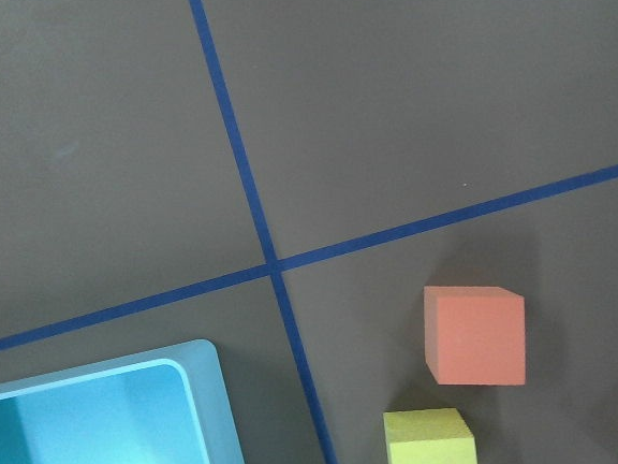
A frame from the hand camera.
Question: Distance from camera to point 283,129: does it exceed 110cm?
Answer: no

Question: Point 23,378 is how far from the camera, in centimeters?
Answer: roughly 49.0cm

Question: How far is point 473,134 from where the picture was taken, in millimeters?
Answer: roughly 455mm

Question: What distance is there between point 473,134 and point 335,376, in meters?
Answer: roughly 0.259m

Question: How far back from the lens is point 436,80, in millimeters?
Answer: roughly 456mm

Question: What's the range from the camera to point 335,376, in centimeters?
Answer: roughly 46.9cm

